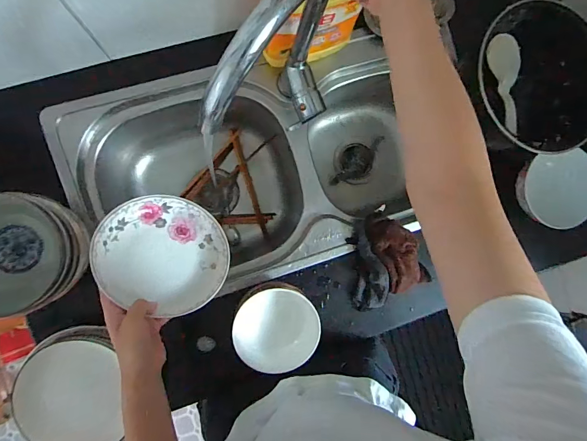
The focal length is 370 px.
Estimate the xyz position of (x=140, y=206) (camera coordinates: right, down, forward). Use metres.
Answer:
(-0.215, -0.020, 0.515)

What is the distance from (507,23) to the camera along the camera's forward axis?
0.636 meters

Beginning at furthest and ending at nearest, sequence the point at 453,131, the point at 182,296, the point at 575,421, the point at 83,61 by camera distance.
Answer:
the point at 83,61
the point at 182,296
the point at 453,131
the point at 575,421

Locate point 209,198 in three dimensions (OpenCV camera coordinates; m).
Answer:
(-0.184, -0.048, 0.806)

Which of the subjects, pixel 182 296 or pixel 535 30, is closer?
pixel 182 296

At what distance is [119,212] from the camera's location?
0.497 metres

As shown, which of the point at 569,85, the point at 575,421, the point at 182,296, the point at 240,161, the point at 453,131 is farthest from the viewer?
the point at 240,161

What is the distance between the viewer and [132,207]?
1.667ft

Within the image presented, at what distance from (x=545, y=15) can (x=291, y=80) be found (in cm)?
44.3

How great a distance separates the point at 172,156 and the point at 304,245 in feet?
1.253

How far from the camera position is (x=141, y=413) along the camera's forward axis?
41.0 cm

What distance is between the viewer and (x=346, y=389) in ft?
1.662

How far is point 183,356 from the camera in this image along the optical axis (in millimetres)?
607

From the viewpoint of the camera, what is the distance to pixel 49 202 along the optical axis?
0.496 m

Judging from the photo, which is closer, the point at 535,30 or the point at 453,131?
the point at 453,131

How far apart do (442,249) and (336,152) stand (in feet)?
1.812

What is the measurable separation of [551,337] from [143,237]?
1.532 feet

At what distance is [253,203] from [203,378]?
379mm

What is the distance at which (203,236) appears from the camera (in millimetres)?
541

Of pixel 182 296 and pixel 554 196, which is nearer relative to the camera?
pixel 182 296

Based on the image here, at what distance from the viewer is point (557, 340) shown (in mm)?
224

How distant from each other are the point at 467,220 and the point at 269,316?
354mm

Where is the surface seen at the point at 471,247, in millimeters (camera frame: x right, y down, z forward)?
(143, 22, 294)
